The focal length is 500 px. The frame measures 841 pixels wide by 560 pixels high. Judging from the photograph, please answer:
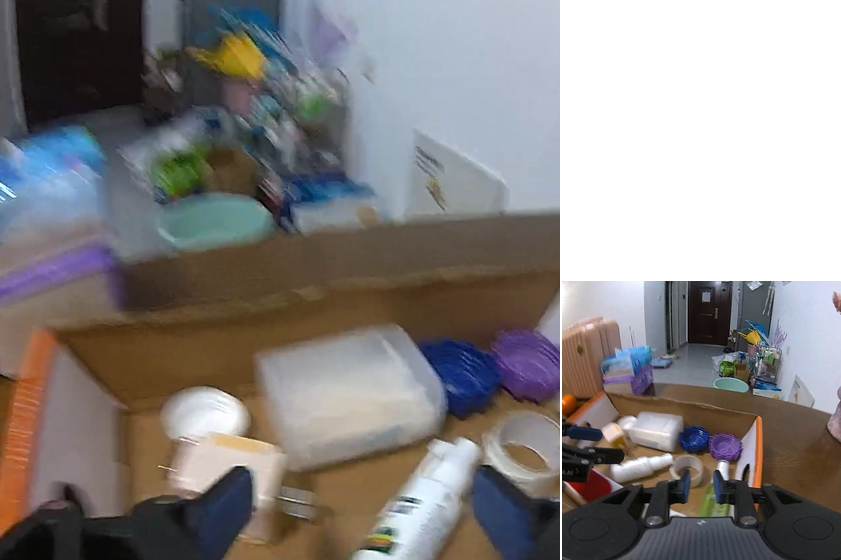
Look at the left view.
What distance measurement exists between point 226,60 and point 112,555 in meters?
2.58

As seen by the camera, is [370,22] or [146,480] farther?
[370,22]

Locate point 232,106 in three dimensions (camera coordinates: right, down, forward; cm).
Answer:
(-27.9, -92.4, 255.1)

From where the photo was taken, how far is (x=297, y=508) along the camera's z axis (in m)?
0.21

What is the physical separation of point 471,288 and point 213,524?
222mm

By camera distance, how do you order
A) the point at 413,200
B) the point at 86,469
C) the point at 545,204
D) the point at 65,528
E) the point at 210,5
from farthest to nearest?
the point at 210,5
the point at 413,200
the point at 545,204
the point at 86,469
the point at 65,528

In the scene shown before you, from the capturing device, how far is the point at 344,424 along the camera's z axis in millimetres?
228

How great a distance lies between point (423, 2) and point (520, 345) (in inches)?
51.34

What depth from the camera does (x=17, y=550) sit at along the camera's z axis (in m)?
0.07

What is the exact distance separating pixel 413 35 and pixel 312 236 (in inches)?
46.01

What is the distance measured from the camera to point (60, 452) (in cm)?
19.7

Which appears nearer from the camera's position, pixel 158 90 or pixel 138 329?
pixel 138 329

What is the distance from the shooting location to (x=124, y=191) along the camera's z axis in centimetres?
269.8

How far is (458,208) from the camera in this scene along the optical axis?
1.24 meters

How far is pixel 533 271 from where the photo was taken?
282 mm

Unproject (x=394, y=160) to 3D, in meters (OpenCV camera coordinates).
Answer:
(0.357, -0.392, 1.557)

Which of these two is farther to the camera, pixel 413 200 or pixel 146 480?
pixel 413 200

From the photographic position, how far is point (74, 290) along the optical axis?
30.1cm

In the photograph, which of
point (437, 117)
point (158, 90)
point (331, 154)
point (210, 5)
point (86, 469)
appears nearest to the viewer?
point (86, 469)

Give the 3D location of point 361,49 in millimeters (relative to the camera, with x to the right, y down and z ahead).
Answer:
(262, -848, 1666)

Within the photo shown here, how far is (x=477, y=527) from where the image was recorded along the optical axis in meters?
0.20

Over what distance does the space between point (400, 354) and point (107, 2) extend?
4497mm

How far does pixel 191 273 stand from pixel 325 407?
21.3 centimetres
